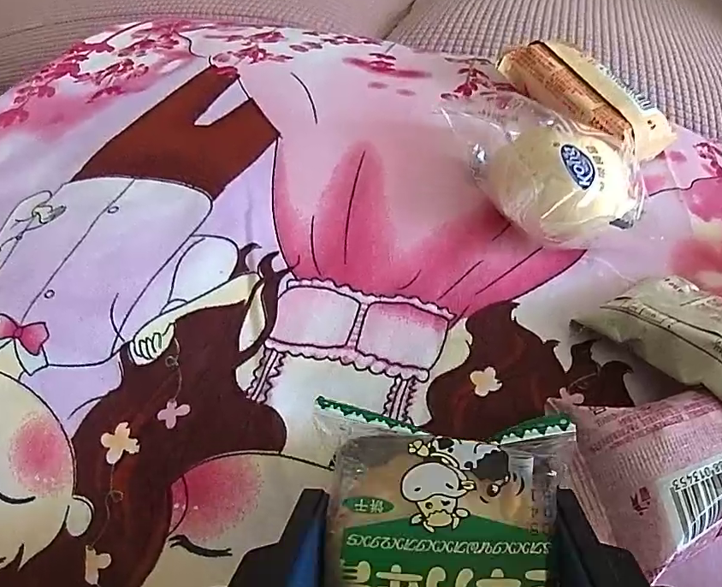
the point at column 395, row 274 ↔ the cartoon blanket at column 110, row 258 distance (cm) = 10.8
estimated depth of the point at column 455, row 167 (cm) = 23.1
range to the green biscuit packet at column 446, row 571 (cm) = 8.8
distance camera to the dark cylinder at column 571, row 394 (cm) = Not in view.
